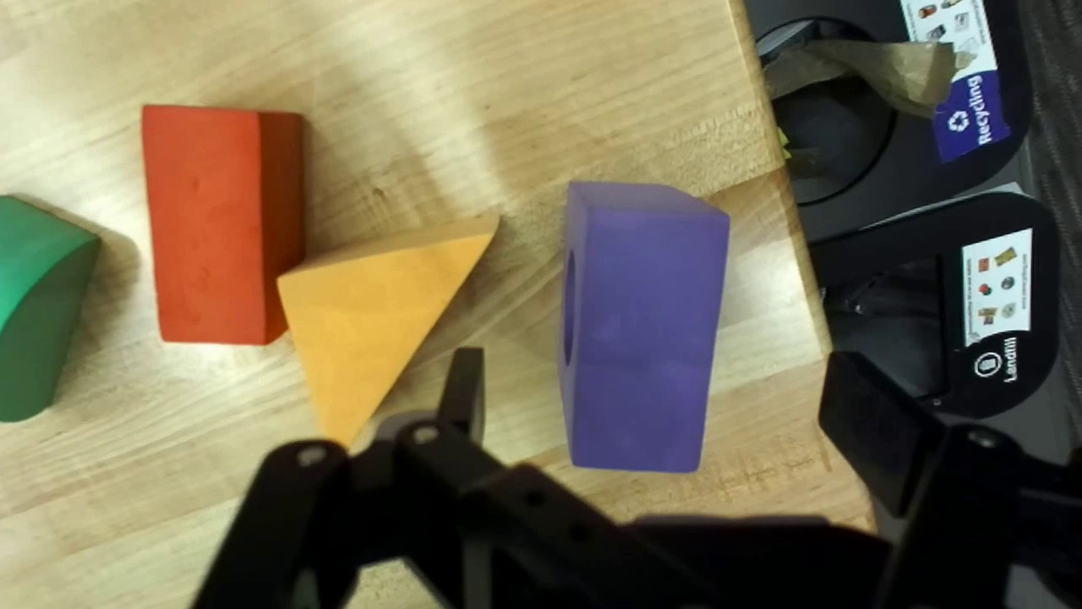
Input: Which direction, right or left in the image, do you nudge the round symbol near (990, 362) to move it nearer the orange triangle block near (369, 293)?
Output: left
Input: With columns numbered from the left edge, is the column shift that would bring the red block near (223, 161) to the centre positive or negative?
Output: positive
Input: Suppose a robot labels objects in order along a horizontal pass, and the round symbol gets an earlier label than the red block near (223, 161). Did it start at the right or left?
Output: right
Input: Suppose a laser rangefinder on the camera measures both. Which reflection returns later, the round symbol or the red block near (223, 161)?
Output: the round symbol
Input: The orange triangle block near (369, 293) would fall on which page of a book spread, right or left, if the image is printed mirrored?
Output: right
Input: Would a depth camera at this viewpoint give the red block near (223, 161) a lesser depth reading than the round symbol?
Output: yes
